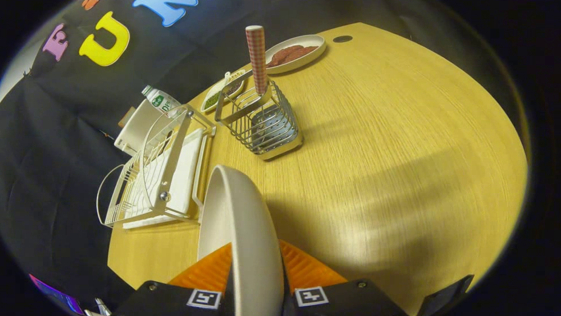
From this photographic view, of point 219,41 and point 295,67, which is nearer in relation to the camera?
point 295,67

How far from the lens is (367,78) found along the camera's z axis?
270 mm

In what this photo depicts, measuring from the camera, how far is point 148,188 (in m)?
0.411

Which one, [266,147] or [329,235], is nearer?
[329,235]

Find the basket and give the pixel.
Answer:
(264, 121)

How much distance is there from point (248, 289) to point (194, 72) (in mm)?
817

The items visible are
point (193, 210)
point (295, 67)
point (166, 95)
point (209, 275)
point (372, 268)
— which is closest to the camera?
point (209, 275)

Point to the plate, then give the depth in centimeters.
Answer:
(245, 235), 8.2 centimeters

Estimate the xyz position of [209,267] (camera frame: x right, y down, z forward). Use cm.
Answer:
(-3.8, 7.1, 8.3)

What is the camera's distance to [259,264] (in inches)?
2.86

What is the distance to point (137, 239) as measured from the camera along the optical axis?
12.65 inches

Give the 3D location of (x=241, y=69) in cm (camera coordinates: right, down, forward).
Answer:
(-13.7, -38.6, 62.3)

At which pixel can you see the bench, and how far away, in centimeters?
(390, 144), 18.3 centimeters

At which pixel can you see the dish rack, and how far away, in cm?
(156, 175), 43.0 cm

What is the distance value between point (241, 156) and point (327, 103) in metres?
0.169

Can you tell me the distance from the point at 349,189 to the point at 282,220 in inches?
3.12

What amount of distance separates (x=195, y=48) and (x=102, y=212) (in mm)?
1132

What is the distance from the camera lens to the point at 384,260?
11.5 cm

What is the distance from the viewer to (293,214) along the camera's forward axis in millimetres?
188

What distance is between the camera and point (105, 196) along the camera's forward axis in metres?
0.727

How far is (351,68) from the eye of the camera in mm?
308
